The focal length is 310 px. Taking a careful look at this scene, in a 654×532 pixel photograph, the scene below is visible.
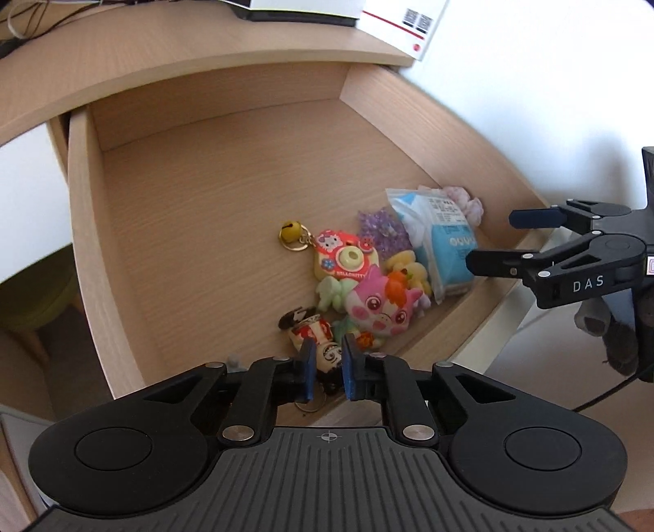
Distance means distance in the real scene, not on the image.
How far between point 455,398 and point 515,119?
14.20 inches

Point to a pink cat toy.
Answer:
(379, 307)

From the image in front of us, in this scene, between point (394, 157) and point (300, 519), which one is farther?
point (394, 157)

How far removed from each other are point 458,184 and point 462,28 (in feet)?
0.698

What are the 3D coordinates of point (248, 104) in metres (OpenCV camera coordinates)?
(-0.104, -0.219, 0.343)

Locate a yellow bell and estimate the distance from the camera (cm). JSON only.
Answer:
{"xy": [290, 231], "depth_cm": 25.6}

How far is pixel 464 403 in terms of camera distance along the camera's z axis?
0.069m

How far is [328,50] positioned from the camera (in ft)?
0.872

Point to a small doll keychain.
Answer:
[329,360]

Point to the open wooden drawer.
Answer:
(85, 245)

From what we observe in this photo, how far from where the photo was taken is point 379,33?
0.342m

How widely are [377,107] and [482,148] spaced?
16.3cm

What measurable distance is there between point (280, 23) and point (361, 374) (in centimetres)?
40.7

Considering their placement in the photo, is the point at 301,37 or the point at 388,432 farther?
the point at 301,37

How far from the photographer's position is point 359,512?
0.040m

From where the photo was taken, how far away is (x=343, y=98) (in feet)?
1.364

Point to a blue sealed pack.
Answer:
(445, 242)

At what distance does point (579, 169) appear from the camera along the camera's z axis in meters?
0.257

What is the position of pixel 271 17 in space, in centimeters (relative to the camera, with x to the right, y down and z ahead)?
(-7.2, -32.2, 27.8)

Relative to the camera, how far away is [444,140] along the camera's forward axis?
1.120 feet

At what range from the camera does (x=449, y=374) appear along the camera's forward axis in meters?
0.087
